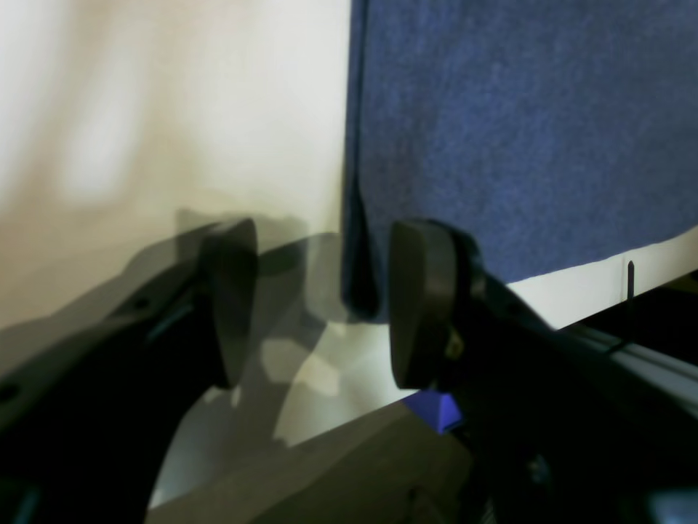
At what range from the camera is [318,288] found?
5.52 inches

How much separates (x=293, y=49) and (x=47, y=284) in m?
0.092

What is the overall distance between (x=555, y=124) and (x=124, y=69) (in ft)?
0.563

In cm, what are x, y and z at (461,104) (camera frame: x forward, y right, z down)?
(14.9, 4.2, -5.9)

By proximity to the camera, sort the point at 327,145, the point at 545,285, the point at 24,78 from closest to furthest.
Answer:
the point at 24,78, the point at 327,145, the point at 545,285

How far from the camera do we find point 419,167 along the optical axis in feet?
0.483

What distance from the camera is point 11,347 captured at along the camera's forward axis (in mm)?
96

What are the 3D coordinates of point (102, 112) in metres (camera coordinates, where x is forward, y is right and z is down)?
(0.094, -0.060, -0.036)

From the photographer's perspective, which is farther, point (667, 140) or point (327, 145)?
point (667, 140)

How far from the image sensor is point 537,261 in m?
0.200

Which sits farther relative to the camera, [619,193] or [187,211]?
[619,193]

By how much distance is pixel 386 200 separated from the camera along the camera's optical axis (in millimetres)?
143

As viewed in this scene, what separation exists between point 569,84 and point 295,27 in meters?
0.132

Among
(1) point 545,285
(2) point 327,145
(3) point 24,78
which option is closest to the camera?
(3) point 24,78

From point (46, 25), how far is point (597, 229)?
0.248m

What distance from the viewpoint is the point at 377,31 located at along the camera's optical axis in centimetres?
12.5

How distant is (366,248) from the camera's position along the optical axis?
0.472 ft

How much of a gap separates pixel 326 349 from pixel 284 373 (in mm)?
18

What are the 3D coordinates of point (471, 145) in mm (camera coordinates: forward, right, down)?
(157, 48, -46)

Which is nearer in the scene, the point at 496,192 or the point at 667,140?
the point at 496,192

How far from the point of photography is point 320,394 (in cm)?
15.3

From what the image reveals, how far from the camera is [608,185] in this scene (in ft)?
0.710

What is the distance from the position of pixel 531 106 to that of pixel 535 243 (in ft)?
0.209
